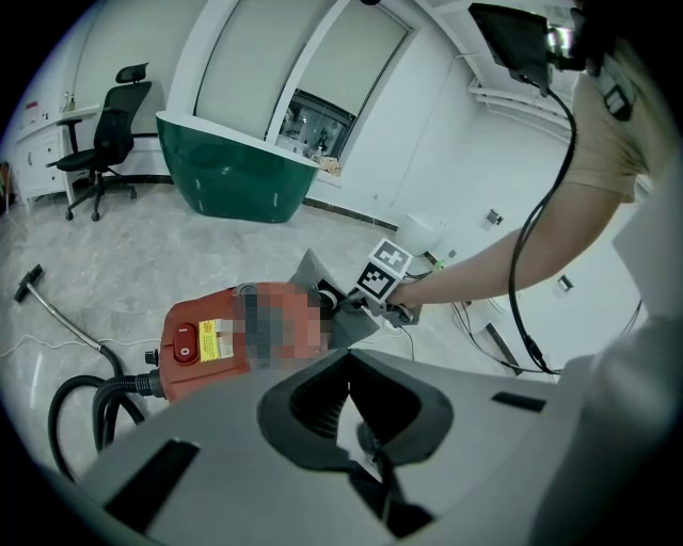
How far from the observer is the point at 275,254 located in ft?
3.228

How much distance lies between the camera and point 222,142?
61.4 cm

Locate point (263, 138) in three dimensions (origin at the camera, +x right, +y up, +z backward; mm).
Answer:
(-812, 1343, -1223)

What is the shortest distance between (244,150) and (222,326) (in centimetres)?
101.5

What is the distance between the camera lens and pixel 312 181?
1.163 meters

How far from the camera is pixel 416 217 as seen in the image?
1.977m

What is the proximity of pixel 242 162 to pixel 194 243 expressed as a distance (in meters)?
0.555

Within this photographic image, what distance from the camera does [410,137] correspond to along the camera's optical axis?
61.45 inches

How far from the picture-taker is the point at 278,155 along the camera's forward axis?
81.4cm

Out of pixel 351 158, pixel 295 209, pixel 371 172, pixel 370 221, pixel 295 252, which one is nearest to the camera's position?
pixel 295 252

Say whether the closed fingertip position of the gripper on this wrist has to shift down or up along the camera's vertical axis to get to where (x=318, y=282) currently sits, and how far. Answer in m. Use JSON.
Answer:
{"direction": "up", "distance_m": 0.031}

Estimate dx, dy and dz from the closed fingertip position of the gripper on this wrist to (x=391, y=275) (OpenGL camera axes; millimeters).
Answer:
(64, 50, -136)

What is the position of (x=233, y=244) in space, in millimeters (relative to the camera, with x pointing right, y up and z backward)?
(-686, 176, -871)

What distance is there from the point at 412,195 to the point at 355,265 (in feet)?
5.564

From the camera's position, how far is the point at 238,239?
3.031 ft

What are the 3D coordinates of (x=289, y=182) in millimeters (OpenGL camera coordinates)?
(-382, 626, -1002)

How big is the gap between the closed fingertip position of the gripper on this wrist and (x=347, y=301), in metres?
0.250

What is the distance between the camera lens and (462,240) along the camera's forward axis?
1.869 m

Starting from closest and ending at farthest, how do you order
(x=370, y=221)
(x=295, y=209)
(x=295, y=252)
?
(x=295, y=252) < (x=295, y=209) < (x=370, y=221)

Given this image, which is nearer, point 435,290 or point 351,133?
point 435,290

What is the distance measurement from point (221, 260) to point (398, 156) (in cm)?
216.6

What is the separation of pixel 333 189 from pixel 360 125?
79.4 cm

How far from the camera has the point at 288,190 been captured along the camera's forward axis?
1.046m

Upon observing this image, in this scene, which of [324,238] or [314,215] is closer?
[324,238]

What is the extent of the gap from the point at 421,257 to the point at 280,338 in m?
2.332

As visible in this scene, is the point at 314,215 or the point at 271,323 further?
the point at 314,215

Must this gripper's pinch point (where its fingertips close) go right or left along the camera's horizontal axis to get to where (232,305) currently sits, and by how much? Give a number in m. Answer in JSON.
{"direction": "left", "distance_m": 0.189}
